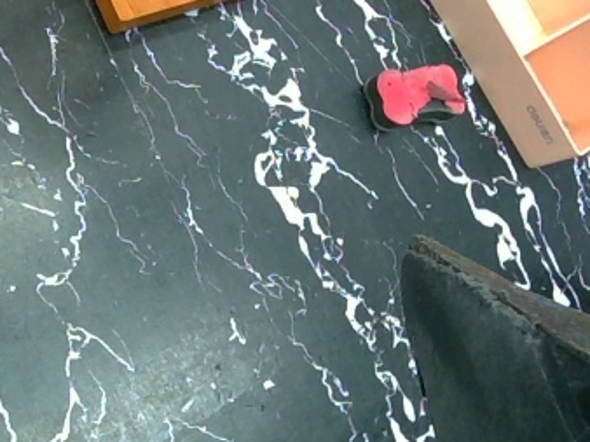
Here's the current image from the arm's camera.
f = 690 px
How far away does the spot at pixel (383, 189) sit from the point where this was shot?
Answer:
458 millimetres
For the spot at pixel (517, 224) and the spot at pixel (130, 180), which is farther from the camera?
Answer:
the spot at pixel (517, 224)
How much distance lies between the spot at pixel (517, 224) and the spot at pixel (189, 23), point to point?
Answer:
280 millimetres
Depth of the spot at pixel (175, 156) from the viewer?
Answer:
380 millimetres
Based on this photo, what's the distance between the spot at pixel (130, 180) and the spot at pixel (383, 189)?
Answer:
174 millimetres
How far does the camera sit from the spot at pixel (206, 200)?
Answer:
387 millimetres
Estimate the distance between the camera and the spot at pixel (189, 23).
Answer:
399 millimetres
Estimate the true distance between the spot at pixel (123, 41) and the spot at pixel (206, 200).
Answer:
102 millimetres
